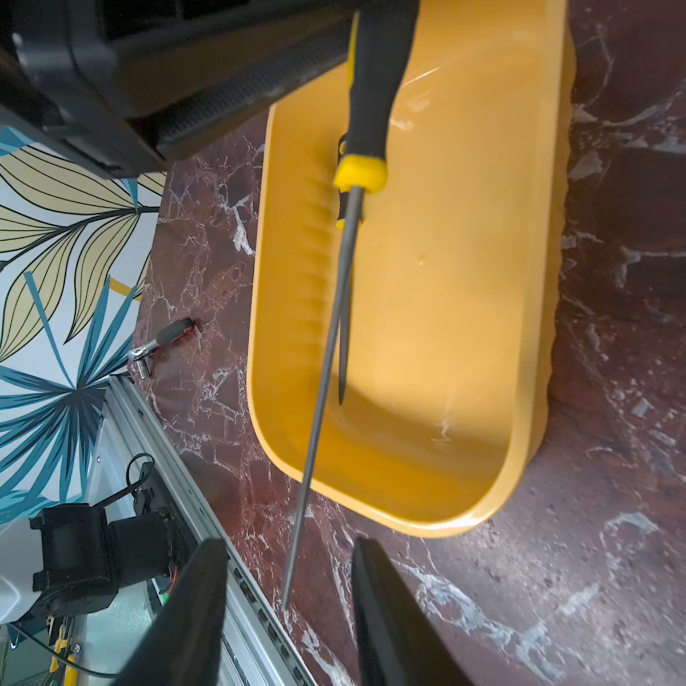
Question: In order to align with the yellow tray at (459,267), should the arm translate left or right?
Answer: Right

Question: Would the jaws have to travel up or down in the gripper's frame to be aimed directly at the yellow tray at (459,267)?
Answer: Up

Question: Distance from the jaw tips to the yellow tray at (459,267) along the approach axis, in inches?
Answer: About 5.7 inches

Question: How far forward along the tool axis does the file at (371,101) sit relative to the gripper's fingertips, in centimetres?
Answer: About 4.8 centimetres

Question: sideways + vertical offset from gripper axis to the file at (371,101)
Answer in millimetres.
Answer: Right 20 millimetres; up 94 millimetres

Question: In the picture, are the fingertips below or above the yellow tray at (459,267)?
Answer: Below

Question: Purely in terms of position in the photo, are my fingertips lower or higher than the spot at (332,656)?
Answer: Higher

